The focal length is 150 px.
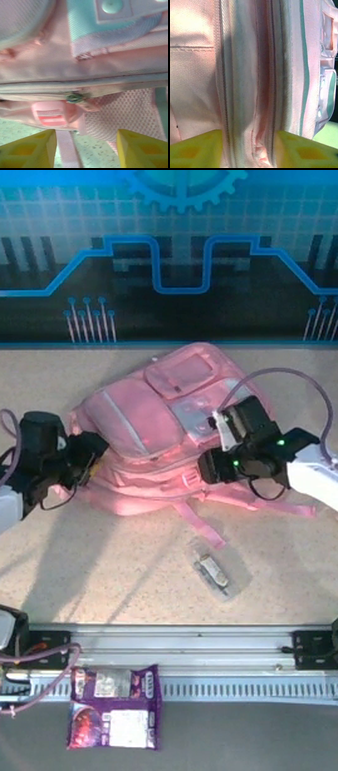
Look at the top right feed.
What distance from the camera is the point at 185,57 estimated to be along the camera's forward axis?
0.08m

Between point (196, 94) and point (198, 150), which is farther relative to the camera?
point (196, 94)

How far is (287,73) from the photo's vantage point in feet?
0.29

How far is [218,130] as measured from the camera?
0.09 metres

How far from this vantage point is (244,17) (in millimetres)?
76

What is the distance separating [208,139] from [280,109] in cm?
4.7

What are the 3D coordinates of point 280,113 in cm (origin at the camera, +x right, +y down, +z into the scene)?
(1.7, 1.9, 9.5)

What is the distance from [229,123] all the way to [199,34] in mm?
55

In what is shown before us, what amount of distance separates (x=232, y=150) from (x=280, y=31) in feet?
0.25

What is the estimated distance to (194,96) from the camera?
0.09m

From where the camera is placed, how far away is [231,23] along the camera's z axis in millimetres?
74

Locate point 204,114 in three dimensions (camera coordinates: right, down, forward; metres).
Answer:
(-0.032, 0.020, 0.093)

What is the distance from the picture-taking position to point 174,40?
0.08 metres

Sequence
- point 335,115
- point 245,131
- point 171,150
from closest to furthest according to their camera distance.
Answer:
point 171,150 < point 245,131 < point 335,115

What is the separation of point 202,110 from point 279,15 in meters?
0.07

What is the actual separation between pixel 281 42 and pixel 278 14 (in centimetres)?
1.5

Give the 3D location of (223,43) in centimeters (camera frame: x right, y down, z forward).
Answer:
(-1.6, -2.1, 7.6)

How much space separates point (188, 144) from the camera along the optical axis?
6.9cm

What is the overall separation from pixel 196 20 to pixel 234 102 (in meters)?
0.05

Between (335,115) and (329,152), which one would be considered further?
(335,115)

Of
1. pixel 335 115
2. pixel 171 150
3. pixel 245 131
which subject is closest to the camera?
pixel 171 150

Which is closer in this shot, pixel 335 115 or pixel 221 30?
pixel 221 30

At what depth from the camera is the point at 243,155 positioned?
0.298 ft
